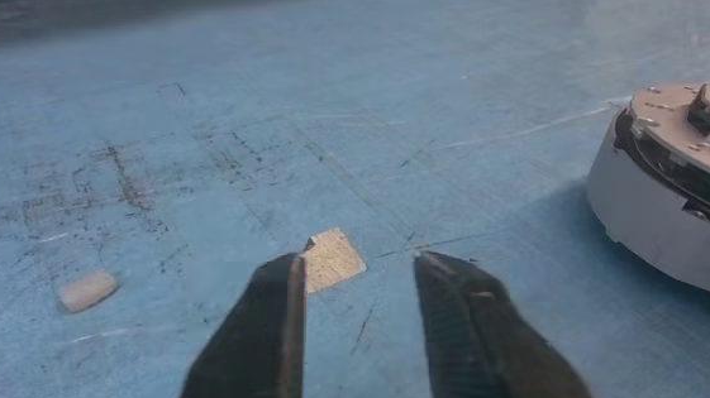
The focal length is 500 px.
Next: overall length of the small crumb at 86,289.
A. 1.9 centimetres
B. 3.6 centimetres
A. 1.9 centimetres
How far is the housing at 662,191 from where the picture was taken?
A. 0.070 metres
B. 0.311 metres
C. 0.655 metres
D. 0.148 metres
D. 0.148 metres
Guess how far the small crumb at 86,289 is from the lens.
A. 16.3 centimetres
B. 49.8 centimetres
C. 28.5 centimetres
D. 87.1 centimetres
A. 16.3 centimetres
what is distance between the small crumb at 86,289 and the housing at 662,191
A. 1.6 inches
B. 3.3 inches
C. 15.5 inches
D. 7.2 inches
D. 7.2 inches
